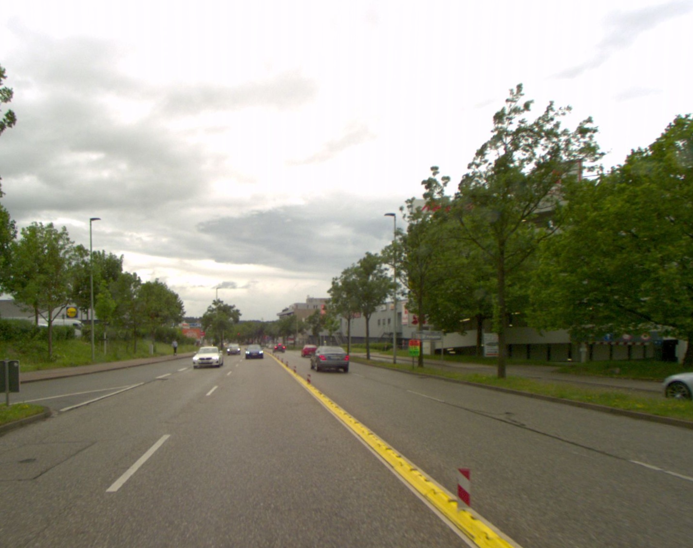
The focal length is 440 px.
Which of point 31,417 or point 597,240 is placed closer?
point 31,417

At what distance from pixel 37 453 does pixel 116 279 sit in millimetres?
47584

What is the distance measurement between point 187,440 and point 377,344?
68.2m

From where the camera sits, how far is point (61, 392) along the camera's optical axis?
13.5m

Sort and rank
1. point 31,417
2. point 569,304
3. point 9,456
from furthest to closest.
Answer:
point 569,304, point 31,417, point 9,456

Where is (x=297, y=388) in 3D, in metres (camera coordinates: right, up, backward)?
(-1.81, -4.04, -15.27)

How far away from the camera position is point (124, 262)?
164ft

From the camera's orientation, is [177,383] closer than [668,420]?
No

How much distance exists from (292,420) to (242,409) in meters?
2.04

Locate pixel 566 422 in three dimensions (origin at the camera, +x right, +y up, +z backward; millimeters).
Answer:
(4563, -3258, -10275)

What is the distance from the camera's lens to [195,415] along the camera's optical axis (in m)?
9.72

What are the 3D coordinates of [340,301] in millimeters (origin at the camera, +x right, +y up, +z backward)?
(-908, -2464, -38874)

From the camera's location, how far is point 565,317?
84.0 feet

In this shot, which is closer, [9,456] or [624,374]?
[9,456]

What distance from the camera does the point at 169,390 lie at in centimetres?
1503

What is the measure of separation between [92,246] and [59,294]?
14.8ft

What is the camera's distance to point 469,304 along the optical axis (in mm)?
37034

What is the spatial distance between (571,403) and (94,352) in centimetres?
2814

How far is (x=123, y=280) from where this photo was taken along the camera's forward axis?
136ft

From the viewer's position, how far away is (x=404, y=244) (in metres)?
25.3

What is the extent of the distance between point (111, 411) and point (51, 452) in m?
4.46

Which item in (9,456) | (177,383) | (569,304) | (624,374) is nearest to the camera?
(9,456)

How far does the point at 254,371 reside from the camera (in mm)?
24394
